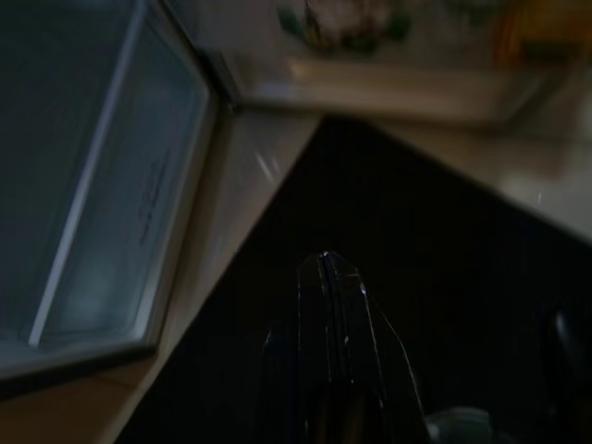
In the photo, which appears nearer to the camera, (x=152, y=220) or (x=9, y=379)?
(x=9, y=379)

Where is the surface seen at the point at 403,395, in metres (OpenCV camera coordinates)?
(0.017, 0.030, 0.064)

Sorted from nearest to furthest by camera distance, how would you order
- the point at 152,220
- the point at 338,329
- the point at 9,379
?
the point at 338,329
the point at 9,379
the point at 152,220

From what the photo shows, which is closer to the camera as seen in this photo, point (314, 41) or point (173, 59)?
point (314, 41)

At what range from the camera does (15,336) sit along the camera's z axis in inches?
16.22

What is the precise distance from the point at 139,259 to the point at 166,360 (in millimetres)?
196

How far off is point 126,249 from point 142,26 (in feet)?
1.009

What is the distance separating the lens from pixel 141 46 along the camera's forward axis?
19.04 inches

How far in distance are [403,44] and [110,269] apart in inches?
18.46

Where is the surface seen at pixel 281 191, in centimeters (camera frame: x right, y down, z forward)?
(-3.7, -5.6, 71.3)

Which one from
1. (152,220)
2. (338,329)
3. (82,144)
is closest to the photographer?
(338,329)

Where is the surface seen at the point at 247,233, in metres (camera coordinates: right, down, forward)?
(-0.100, 0.023, 0.692)

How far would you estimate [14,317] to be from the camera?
41.7 centimetres

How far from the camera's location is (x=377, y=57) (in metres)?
0.391

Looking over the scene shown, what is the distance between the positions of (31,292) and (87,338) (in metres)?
0.100

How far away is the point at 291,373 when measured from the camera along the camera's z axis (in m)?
0.067

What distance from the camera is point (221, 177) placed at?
28.65 inches

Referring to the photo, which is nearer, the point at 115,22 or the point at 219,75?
the point at 115,22

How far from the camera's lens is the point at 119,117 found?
47.0cm

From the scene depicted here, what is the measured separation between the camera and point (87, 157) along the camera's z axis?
45.3cm

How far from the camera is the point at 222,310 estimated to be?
65.6 cm

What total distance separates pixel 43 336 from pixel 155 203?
252mm
